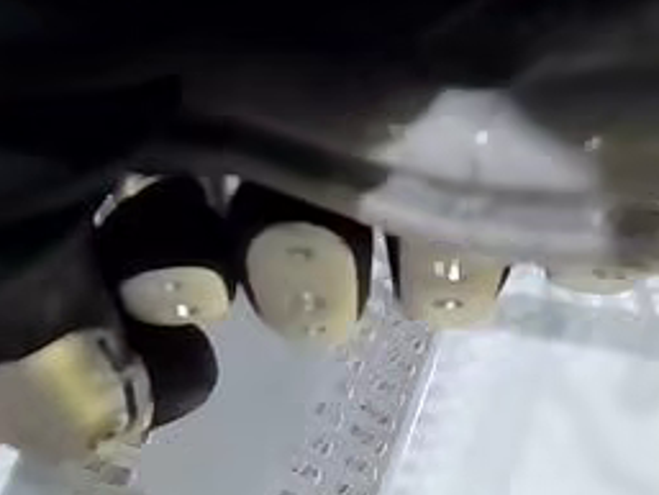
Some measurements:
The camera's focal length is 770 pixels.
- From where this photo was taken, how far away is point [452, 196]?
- It's 6.6cm away.
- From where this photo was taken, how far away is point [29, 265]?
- It's 7.3cm away.
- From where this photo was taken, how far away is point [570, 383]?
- It's 36.0cm away.
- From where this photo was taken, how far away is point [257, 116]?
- It's 7.1cm away.
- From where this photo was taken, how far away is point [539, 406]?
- It's 36.0cm away.
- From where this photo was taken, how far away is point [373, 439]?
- It's 34.4cm away.
